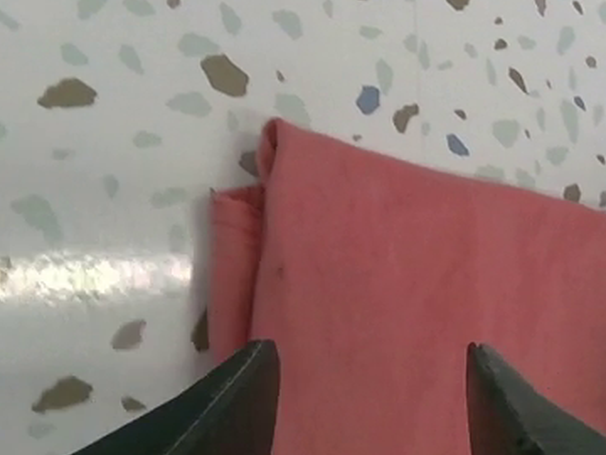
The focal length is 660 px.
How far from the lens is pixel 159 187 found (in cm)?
26.5

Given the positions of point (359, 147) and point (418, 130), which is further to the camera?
point (418, 130)

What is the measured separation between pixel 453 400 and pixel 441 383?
0.012 meters

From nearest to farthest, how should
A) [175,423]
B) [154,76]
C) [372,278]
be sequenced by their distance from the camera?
1. [175,423]
2. [154,76]
3. [372,278]

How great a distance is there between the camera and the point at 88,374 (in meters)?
0.247

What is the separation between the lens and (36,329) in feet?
0.790

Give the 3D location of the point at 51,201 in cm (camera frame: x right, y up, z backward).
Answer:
(-8.8, 0.9, -24.8)

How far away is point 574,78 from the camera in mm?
387

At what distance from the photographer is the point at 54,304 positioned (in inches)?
9.63

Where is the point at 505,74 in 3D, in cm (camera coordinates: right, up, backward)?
(11.4, 8.6, -36.0)

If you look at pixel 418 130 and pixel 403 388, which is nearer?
pixel 403 388

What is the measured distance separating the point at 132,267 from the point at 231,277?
3.6 centimetres

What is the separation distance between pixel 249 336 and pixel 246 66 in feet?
0.374

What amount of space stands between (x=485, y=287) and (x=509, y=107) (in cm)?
10.5

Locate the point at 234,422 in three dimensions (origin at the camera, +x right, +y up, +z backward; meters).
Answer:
(-0.011, -0.032, -0.109)

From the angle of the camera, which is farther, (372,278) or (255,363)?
(372,278)

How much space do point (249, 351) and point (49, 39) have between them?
170 mm

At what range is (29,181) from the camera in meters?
0.246

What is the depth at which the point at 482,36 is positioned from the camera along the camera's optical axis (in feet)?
1.162

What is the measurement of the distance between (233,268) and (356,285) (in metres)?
0.057

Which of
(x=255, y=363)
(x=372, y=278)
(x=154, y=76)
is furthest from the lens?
(x=372, y=278)

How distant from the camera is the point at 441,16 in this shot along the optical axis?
1.121 ft

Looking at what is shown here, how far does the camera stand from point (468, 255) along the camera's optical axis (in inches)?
12.87
